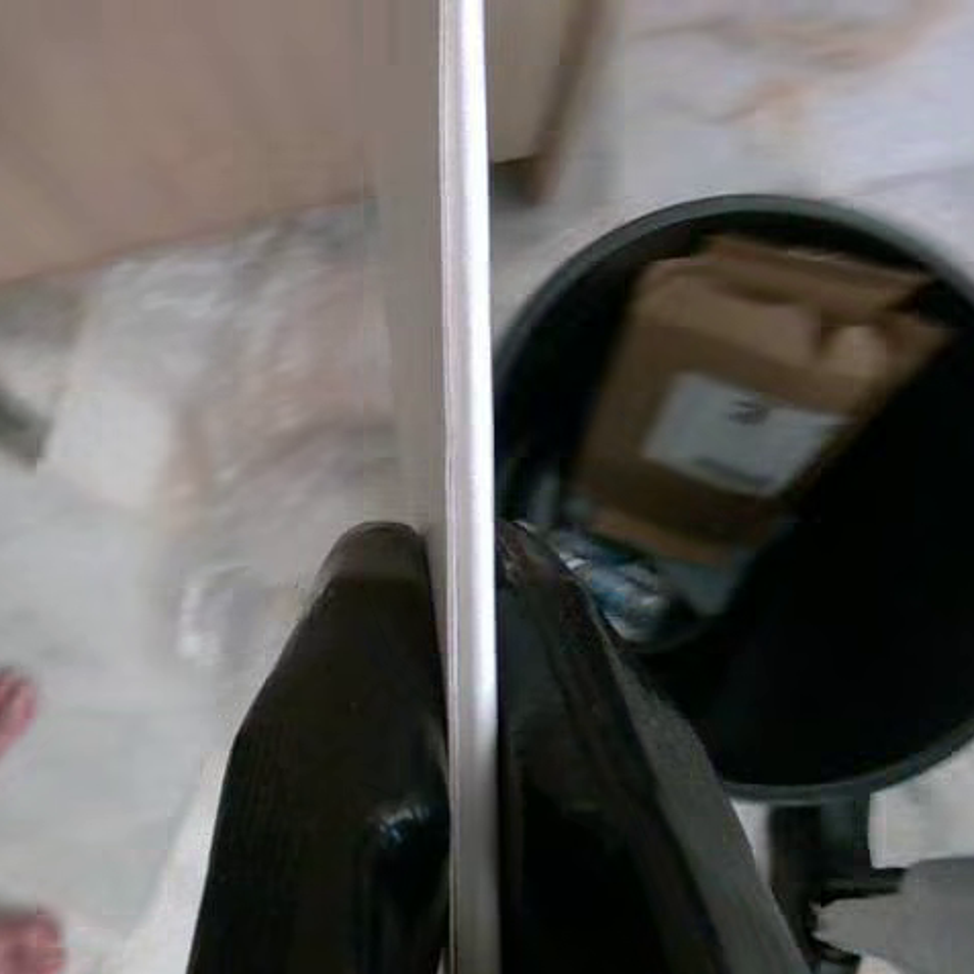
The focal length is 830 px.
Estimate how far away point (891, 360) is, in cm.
43.6
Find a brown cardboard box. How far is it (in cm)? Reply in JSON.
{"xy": [760, 352], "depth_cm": 45.3}
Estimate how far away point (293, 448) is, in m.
0.687
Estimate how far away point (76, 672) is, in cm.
69.0
